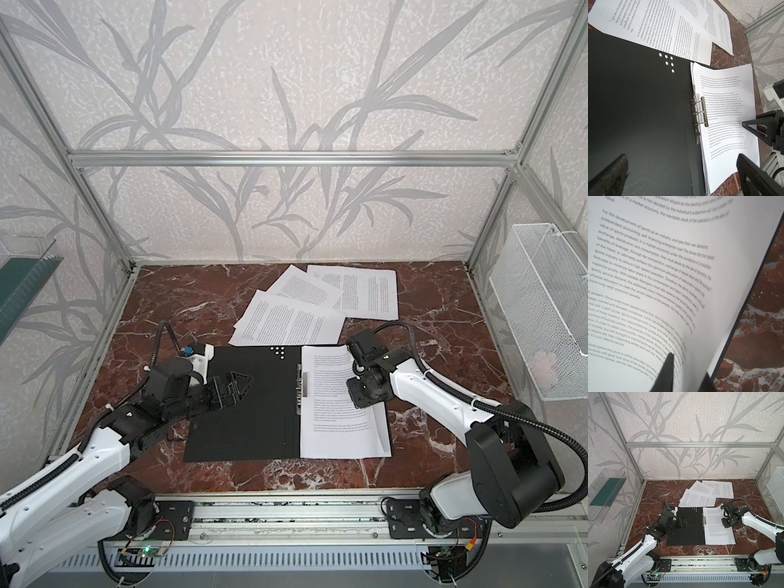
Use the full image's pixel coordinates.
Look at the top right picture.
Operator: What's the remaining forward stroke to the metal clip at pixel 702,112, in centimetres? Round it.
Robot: 16 centimeters
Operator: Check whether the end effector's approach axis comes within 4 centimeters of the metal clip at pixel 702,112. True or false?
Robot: false
